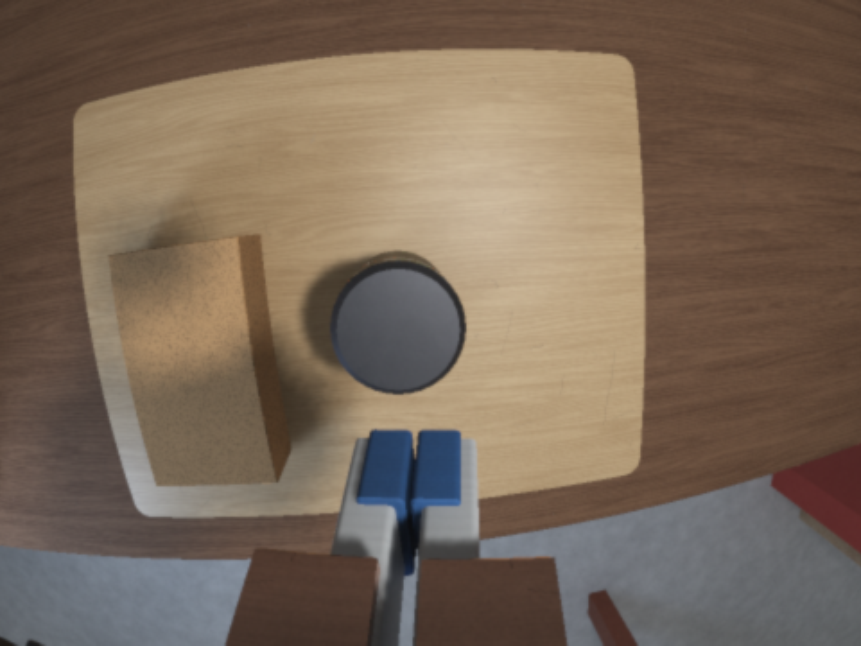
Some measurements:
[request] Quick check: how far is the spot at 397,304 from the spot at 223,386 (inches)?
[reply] 6
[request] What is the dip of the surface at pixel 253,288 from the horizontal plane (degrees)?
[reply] 90
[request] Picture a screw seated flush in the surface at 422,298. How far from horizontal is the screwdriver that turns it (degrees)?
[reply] 90
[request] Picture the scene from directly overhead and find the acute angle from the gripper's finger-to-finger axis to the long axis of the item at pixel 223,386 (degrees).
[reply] 86
